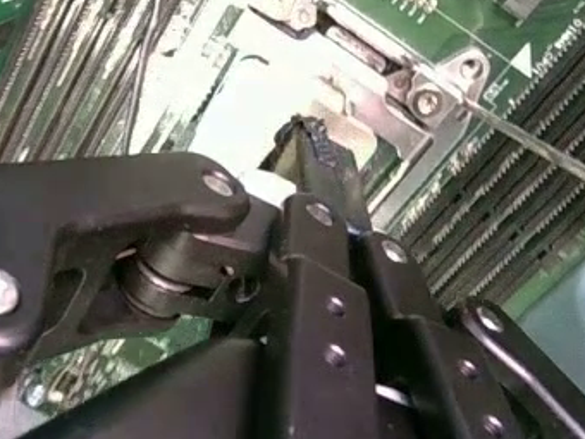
which is deeper the spot at pixel (480, 174) or the spot at pixel (81, 173)
The spot at pixel (480, 174)
How much distance lies between the spot at pixel (147, 350) and the spot at pixel (336, 38), point to point?
12.6 centimeters
Is the spot at pixel (147, 350) more in the foreground than the spot at pixel (152, 173)?
Nope
Determine the distance from the spot at pixel (314, 395) to the spot at pixel (480, 174).
12.7 centimeters
Less than 19 centimeters from the camera: is that where the spot at pixel (314, 395) is?
Yep
